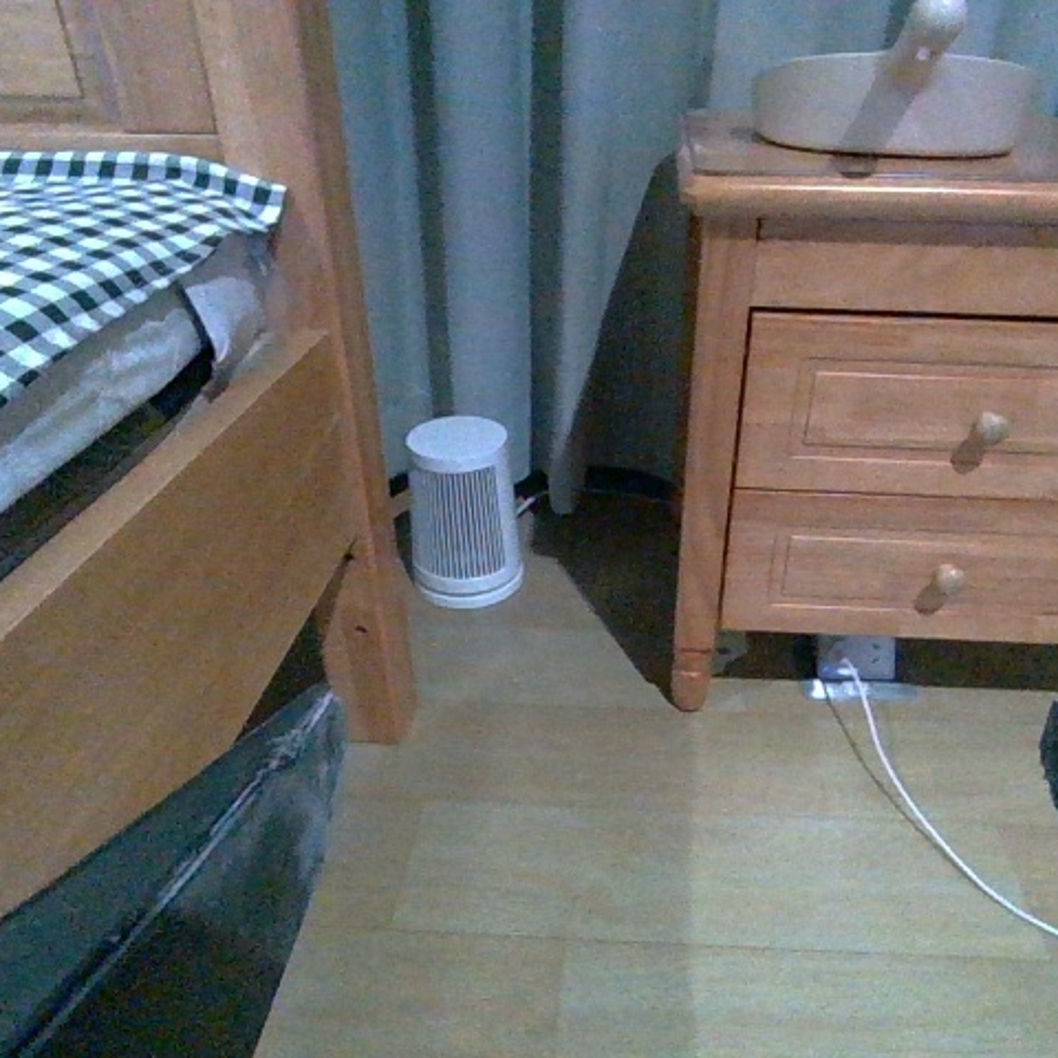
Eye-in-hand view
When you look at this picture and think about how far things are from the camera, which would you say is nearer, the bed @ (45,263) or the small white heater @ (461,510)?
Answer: The bed.
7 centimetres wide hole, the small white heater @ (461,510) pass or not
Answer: no
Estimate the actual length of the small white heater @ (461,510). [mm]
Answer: Roughly 226 millimetres.
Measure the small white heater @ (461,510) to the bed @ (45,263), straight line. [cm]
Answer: Close to 60.6 centimetres.
